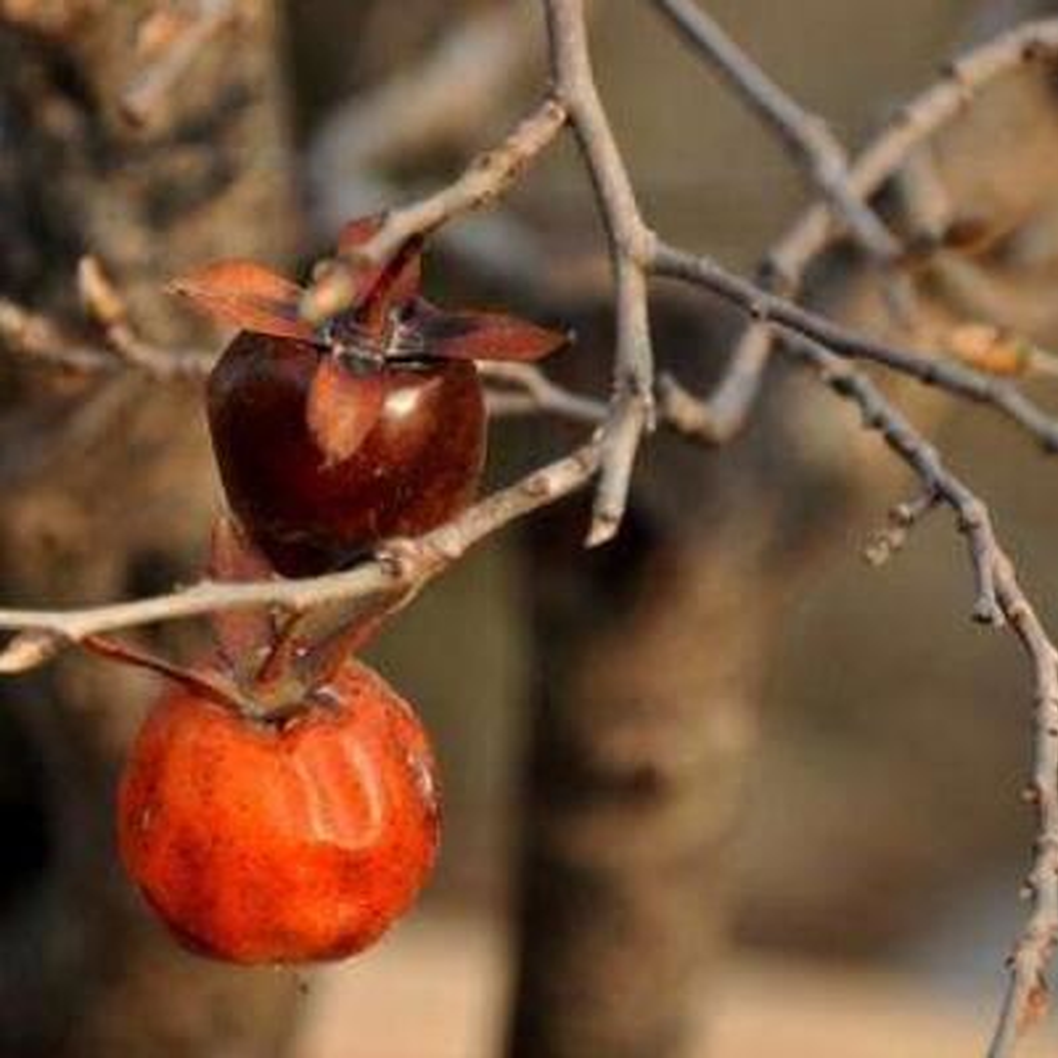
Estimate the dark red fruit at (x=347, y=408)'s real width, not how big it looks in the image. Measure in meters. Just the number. 0.024
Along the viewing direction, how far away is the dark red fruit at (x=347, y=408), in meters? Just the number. 0.342
